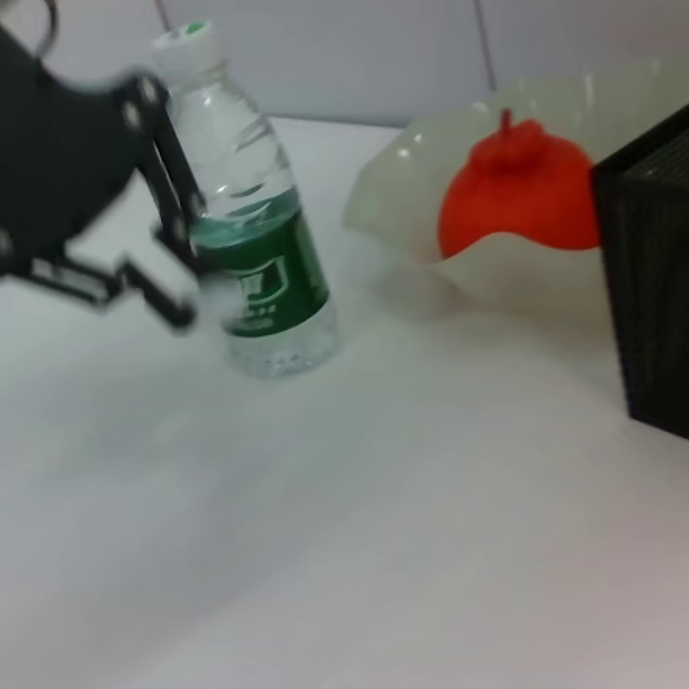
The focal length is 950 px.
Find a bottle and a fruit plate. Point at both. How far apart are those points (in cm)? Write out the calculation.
Bottle: pixel (252, 234), depth ≈ 45.0 cm
Fruit plate: pixel (508, 273), depth ≈ 43.6 cm
Offset across the image ≈ 11.8 cm
Depth offset = 45.0 − 43.6 = 1.4 cm
Distance = √(offset across the image² + depth offset²) = √(11.8² + 1.4²) = 11.9 cm
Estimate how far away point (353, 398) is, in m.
0.456
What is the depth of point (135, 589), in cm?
39.2
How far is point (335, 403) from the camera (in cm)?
45.8
